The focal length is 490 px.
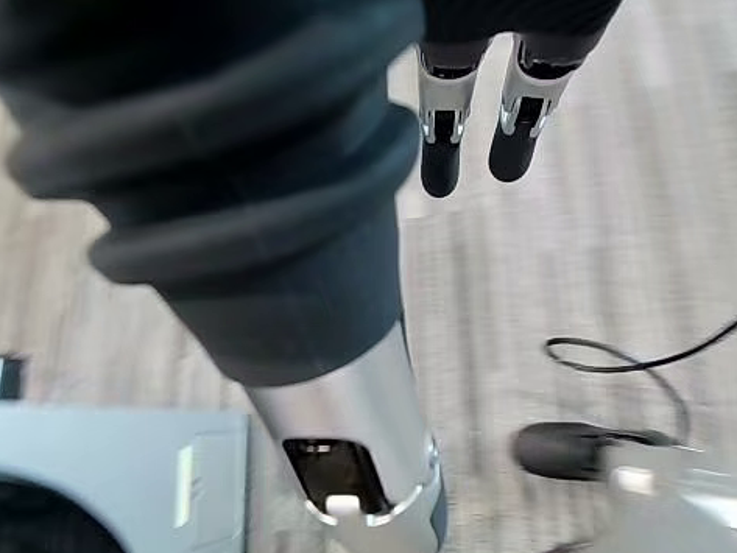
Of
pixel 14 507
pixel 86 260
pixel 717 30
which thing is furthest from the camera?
pixel 86 260

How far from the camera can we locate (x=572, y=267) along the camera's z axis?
2.167 feet

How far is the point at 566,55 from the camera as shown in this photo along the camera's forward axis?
13.0 cm

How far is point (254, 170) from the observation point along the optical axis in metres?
0.058

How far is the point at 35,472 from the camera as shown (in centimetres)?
45.6

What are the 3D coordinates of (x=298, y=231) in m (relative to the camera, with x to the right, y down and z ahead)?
(-0.009, -0.005, 0.061)

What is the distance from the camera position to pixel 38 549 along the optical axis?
442mm

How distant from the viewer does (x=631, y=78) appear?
0.716m

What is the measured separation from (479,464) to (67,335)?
2.544 feet

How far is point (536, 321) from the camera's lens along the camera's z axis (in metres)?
0.653

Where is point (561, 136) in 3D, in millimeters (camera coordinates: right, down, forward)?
(282, -203, 723)

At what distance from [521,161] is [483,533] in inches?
21.54

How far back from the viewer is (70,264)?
39.01 inches

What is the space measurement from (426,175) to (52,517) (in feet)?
1.594

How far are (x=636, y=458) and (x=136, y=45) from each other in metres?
0.654

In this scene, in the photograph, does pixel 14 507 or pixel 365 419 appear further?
pixel 14 507

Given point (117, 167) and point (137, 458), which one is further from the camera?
point (137, 458)

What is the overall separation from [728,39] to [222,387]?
888 millimetres

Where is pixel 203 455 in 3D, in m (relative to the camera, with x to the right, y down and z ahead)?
(-0.219, 0.238, 0.651)

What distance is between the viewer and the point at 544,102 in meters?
0.167

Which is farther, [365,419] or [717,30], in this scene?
[717,30]

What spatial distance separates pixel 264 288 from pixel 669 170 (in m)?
0.744

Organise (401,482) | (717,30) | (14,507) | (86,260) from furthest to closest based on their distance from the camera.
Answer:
(86,260), (717,30), (14,507), (401,482)
